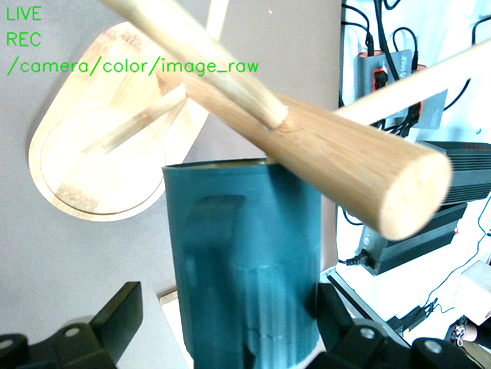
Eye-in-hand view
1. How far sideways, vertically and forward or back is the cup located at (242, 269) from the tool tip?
right by 0.8 centimeters / up by 3.6 centimeters / back by 4.9 centimeters
